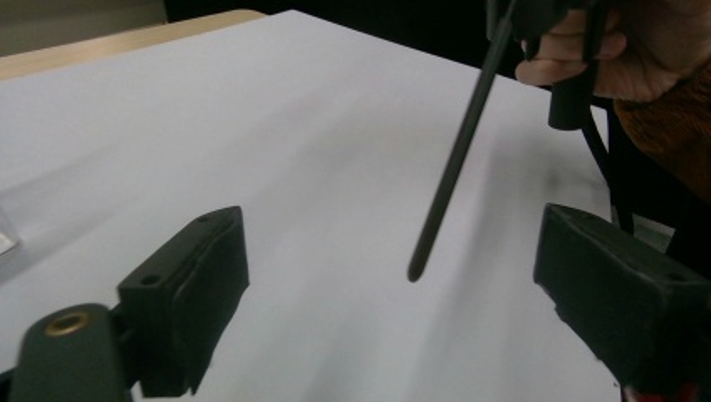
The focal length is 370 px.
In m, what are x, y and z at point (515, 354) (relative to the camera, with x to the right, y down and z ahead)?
(0.084, 0.081, 0.191)

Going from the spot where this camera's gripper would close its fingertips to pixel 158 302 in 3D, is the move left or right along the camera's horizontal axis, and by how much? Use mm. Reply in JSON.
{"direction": "left", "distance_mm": 43}

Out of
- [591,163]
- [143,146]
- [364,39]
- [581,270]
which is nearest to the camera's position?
[581,270]

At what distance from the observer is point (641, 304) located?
2.48 inches

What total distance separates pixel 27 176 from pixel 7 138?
0.051 meters

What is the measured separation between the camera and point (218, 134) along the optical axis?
0.302 metres

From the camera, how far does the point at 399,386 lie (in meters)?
0.171

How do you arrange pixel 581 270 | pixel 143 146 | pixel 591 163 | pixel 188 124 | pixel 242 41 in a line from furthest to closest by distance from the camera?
pixel 242 41 > pixel 591 163 > pixel 188 124 > pixel 143 146 > pixel 581 270

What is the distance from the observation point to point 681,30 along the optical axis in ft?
0.620

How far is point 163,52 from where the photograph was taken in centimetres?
40.4

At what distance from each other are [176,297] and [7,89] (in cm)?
36.7

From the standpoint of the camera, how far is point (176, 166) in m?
0.263

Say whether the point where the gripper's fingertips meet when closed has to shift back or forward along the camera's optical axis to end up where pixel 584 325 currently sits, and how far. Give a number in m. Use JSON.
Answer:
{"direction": "back", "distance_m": 0.037}

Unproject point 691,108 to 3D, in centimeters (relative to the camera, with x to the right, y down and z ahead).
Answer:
(22.1, -6.1, 23.8)

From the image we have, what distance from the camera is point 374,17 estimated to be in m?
1.010

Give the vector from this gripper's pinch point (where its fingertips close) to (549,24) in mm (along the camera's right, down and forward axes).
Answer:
(61, -72, 19)

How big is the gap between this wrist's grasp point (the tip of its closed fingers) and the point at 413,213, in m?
0.156

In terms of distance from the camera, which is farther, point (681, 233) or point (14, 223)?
point (681, 233)

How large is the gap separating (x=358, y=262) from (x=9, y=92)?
32.2 centimetres

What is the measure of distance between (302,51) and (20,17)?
130.8 centimetres

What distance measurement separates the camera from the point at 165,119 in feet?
1.002

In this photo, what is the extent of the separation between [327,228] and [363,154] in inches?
3.80

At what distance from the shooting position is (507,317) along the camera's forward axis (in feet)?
0.686

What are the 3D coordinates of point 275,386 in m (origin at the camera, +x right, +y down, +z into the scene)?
(-0.036, 0.083, 0.162)

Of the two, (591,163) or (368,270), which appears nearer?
(368,270)

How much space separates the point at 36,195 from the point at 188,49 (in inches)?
10.38

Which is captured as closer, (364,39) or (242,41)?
(242,41)
